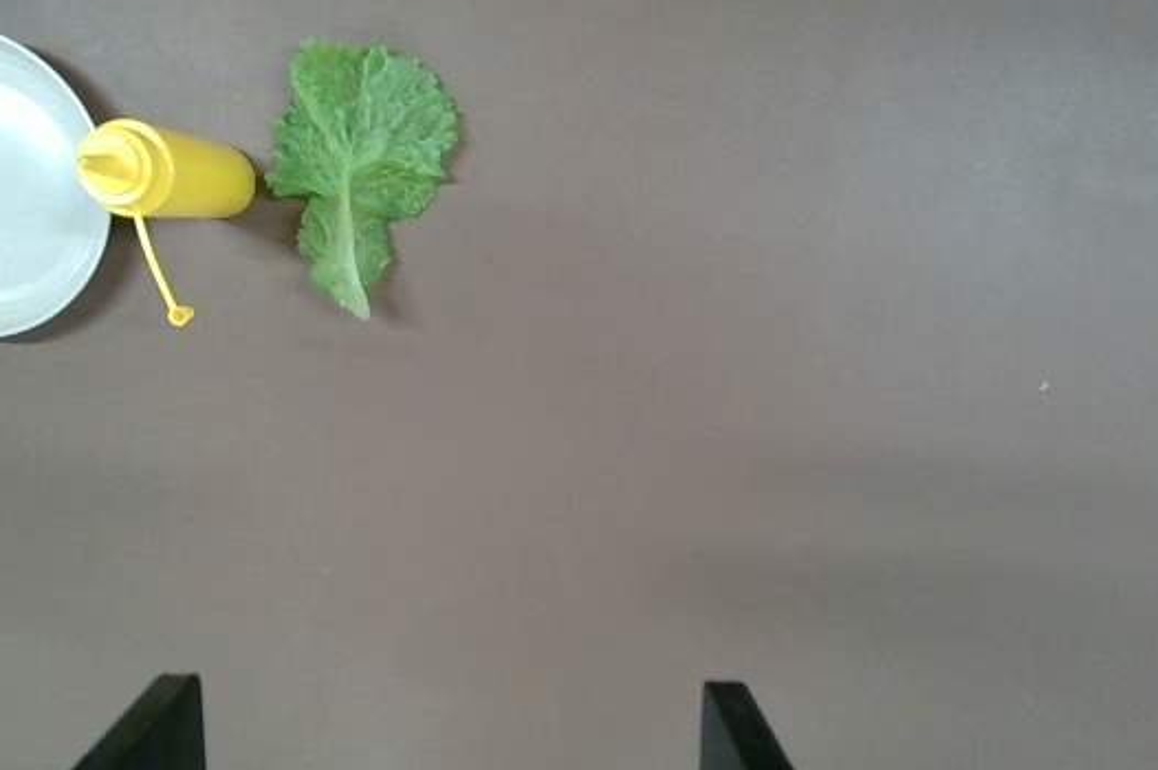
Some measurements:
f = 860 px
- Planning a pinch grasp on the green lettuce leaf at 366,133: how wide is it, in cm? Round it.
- 11 cm
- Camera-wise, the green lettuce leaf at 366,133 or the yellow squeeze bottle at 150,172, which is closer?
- the yellow squeeze bottle
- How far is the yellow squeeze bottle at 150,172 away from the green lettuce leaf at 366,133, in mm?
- 156 mm
